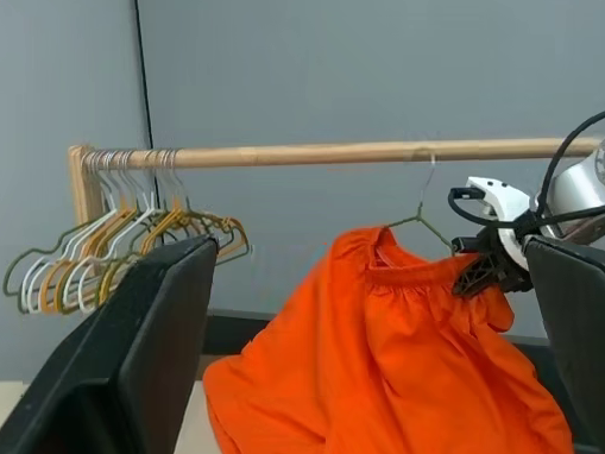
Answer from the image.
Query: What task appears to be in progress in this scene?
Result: Handling a garment on a hanger
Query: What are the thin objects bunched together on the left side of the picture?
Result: They are empty clothes hangers.
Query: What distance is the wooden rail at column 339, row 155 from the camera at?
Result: 62.5cm
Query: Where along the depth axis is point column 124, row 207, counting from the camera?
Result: 66.0cm
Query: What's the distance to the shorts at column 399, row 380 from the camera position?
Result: 48.8cm
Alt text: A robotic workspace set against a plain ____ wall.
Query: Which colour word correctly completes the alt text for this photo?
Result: Grey
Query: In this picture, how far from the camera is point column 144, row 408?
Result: 6.7cm
